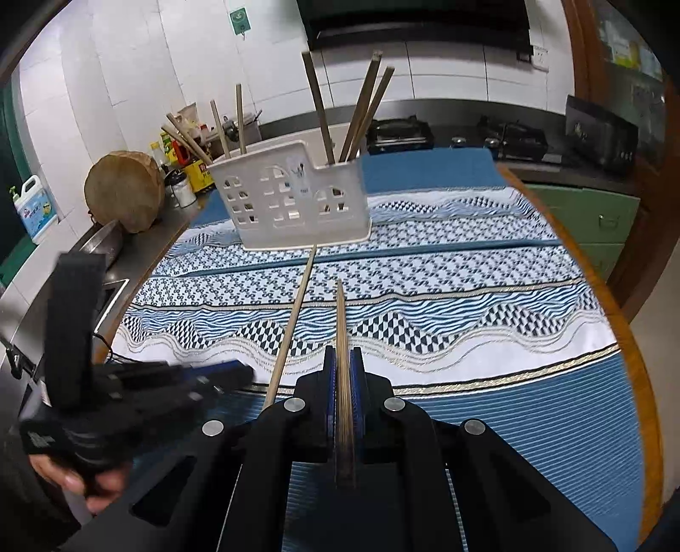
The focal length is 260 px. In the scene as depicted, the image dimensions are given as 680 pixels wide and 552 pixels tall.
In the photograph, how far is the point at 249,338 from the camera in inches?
10.39

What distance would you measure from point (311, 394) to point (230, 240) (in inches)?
15.38

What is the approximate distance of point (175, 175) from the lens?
2.145 feet

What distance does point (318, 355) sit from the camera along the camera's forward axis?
23.5 centimetres

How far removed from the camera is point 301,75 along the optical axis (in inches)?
30.60

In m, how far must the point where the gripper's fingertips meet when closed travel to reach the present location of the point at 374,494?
0.111

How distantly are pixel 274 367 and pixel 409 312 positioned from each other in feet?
0.455

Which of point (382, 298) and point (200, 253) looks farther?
point (200, 253)

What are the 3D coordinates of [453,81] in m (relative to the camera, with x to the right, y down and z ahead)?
(0.459, -0.832, 0.726)

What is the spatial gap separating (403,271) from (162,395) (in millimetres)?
256

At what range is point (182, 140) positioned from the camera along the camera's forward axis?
0.252 meters

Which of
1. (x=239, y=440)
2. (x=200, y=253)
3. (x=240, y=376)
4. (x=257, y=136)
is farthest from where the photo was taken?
(x=257, y=136)

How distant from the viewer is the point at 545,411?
145 mm

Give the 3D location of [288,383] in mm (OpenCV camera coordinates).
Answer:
(-44, 84, 218)

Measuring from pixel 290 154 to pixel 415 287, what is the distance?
0.197 metres

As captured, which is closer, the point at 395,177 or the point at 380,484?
the point at 380,484

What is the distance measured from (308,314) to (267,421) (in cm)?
20.0

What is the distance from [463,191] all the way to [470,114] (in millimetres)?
754

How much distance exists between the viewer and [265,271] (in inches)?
13.27

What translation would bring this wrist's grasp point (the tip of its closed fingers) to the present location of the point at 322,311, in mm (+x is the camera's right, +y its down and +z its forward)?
(-18, -13, 140)

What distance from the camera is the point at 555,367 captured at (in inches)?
6.52

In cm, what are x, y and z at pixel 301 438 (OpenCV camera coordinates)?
(-1.1, 4.5, 6.9)

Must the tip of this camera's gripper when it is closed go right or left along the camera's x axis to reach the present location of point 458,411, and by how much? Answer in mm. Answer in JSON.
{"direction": "right", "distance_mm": 91}

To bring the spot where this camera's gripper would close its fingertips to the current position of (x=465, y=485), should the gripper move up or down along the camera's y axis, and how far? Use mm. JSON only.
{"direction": "down", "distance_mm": 17}

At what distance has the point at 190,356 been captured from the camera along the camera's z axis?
260 millimetres

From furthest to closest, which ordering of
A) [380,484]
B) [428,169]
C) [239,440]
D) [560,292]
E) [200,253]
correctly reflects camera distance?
[428,169] → [200,253] → [560,292] → [380,484] → [239,440]

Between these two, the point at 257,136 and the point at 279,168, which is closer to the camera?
the point at 279,168
